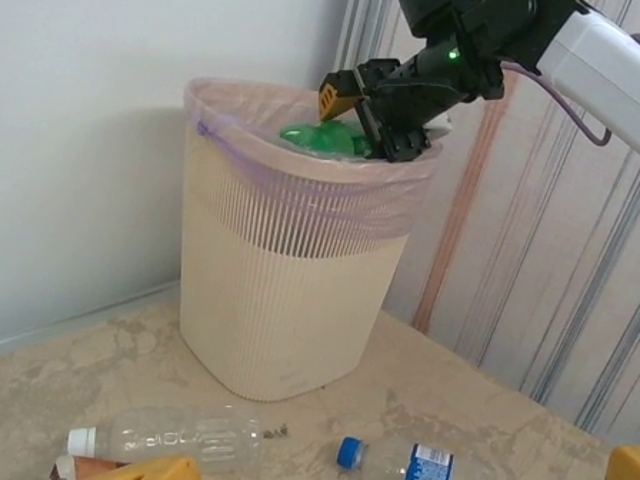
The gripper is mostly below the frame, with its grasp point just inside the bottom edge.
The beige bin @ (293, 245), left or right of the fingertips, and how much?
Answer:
For the beige bin: 10 cm to the left.
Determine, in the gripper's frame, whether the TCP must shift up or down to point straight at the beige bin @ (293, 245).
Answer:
Shift down.
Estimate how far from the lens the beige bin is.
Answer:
Close to 53 cm.
